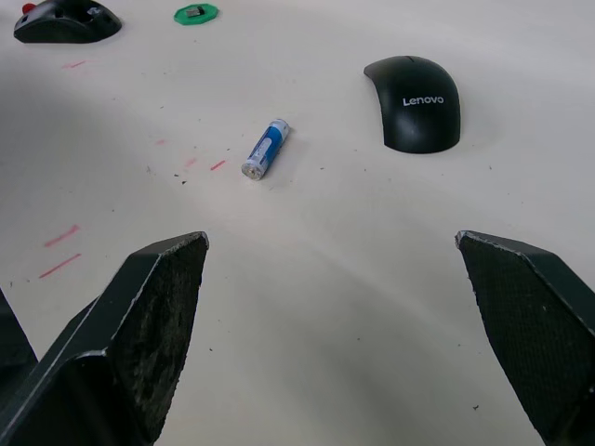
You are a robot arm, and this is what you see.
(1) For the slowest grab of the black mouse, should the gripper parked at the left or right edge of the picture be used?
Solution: Left.
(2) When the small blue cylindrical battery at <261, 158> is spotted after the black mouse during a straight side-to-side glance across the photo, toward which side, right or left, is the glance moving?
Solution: Left.
